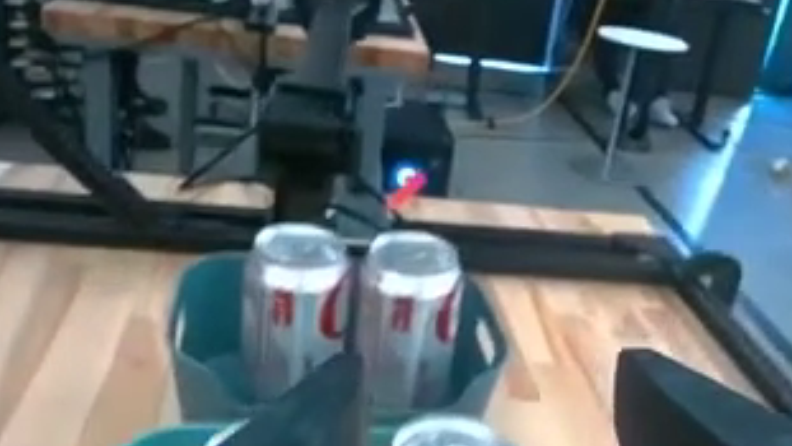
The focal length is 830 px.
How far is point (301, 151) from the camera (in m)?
0.716
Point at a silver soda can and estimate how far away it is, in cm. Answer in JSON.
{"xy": [299, 263], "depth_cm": 48.9}
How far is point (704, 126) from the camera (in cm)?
480.5
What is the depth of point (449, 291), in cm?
50.5
